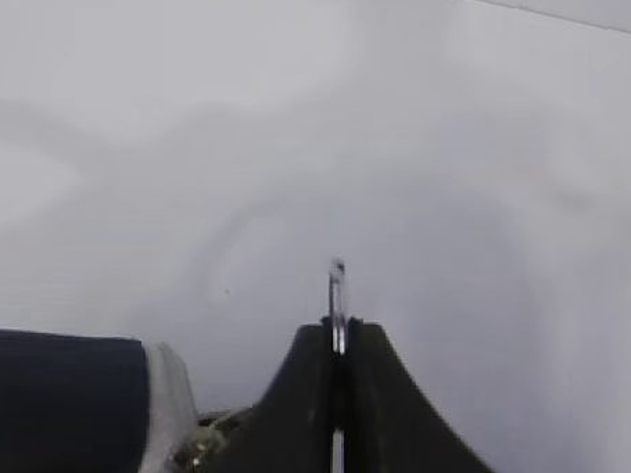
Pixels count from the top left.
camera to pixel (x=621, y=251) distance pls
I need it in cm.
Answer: 33.8 centimeters
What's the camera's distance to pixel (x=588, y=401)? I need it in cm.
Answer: 31.1 centimeters
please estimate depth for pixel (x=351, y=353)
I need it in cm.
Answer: 10.4 centimeters
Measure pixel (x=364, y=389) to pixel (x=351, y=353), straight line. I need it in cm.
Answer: 1.1 centimeters
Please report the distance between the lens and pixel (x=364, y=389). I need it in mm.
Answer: 94 millimeters
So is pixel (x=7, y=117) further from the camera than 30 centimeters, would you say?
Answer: yes
